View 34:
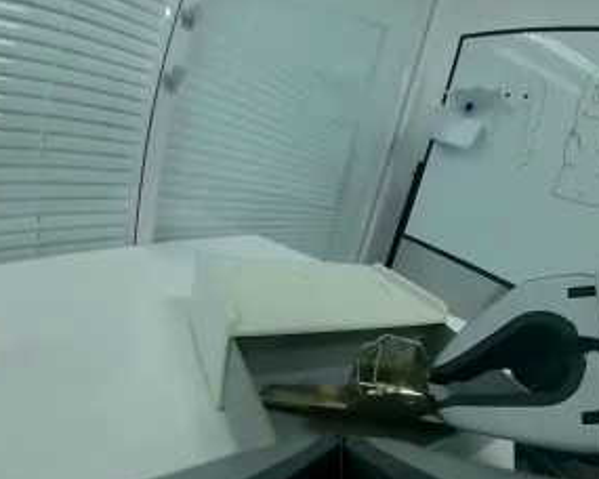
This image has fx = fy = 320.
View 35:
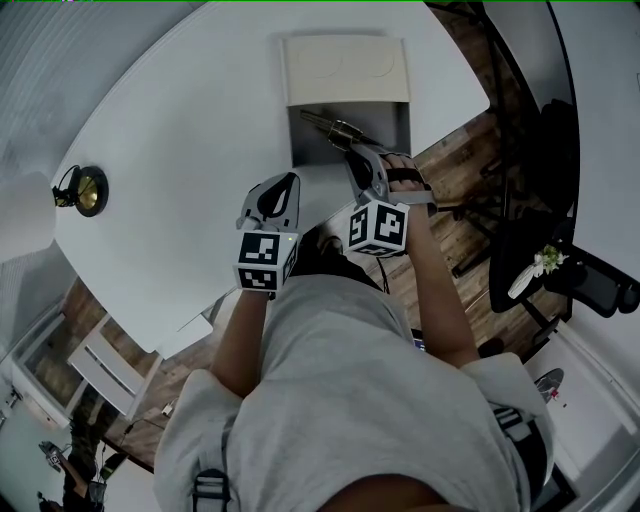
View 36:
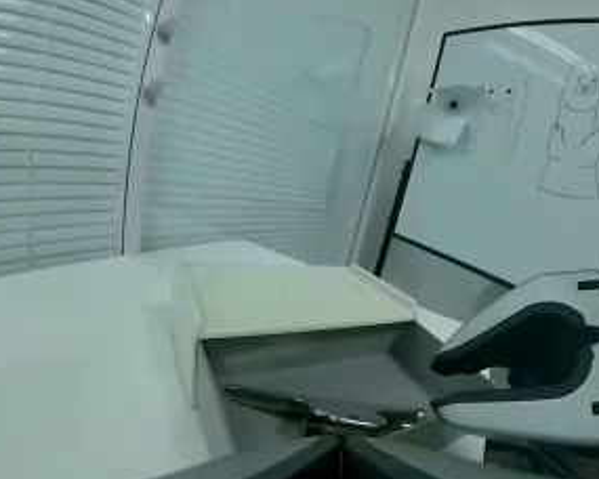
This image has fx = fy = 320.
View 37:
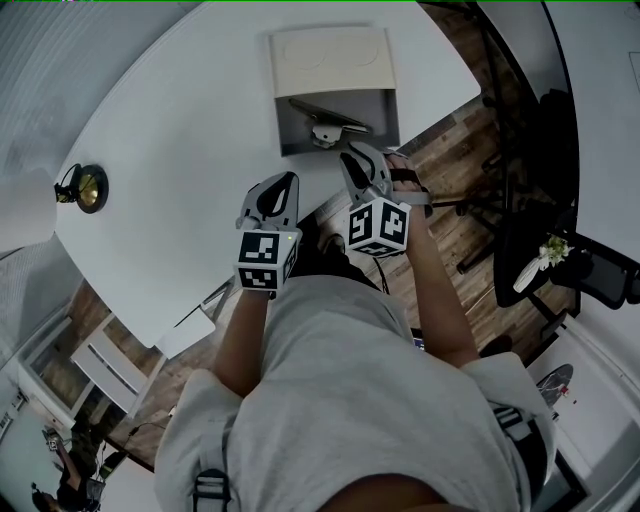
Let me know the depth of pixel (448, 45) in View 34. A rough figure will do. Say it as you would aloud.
one hundred twenty-nine centimetres
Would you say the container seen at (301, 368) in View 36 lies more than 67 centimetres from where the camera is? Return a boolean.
false
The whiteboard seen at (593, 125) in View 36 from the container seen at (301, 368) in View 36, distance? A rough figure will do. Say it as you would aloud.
one hundred three centimetres
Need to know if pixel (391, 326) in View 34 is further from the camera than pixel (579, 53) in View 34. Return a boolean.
false
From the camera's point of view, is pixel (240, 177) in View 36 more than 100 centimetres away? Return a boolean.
false
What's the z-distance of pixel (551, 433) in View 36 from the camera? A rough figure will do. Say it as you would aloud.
ten centimetres
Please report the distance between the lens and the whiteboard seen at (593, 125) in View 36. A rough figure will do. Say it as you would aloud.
sixty-eight centimetres
